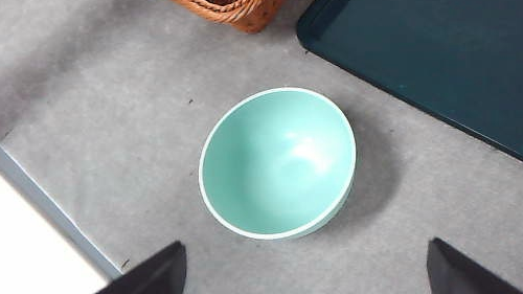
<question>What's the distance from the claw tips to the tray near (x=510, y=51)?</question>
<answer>33.0 centimetres</answer>
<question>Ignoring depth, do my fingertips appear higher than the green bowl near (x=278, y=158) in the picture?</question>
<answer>No</answer>
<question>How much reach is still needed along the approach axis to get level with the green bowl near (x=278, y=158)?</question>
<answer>26.2 centimetres</answer>
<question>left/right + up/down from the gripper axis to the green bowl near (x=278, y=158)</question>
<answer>Left: 2.4 centimetres and down: 8.5 centimetres</answer>
